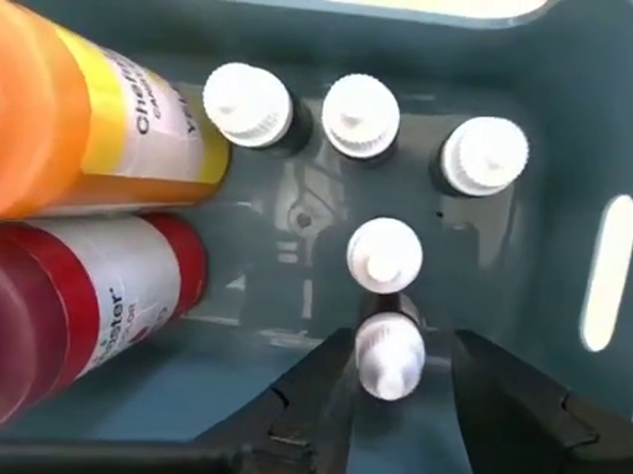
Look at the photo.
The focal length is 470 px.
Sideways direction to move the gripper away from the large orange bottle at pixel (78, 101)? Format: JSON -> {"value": "right"}
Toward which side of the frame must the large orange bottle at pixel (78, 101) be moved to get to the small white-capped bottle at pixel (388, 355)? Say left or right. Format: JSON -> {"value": "right"}
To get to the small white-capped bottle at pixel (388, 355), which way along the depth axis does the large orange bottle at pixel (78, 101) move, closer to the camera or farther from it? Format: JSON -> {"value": "farther"}
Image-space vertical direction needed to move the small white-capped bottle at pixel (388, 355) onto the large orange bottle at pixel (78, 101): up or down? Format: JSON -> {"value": "up"}
